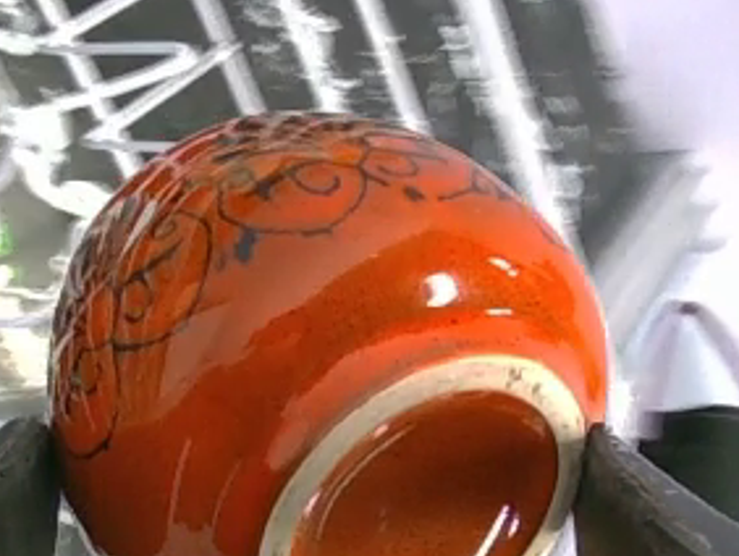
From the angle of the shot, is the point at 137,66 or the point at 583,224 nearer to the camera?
the point at 137,66

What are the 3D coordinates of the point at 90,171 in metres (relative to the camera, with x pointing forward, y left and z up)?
(0.335, 0.092, 0.035)

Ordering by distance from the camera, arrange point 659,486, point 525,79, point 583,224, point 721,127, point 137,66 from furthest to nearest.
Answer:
point 721,127 > point 583,224 > point 525,79 > point 137,66 > point 659,486

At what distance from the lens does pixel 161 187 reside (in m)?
0.138

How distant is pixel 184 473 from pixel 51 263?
0.222 metres

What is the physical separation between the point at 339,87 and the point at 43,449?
32.7 cm

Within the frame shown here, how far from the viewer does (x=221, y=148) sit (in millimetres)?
141

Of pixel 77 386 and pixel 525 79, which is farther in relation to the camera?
pixel 525 79

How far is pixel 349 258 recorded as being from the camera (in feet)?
0.397

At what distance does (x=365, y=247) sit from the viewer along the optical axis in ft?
0.400

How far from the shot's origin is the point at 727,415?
46.0 centimetres

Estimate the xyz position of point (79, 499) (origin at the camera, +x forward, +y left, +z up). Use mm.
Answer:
(131, 38, -29)

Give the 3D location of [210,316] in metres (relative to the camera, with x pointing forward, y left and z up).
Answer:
(0.119, 0.019, -0.005)

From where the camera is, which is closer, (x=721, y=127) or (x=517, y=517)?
(x=517, y=517)

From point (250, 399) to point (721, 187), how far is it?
27.27 inches

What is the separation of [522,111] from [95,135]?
0.289 m

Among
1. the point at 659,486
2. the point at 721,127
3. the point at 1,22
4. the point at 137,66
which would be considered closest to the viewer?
the point at 659,486

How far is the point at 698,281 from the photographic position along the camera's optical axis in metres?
0.761

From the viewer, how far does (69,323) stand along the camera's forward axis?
0.446 feet

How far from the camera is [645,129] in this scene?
2.462 feet

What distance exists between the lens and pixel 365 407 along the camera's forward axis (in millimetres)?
117

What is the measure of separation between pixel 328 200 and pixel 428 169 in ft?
0.053
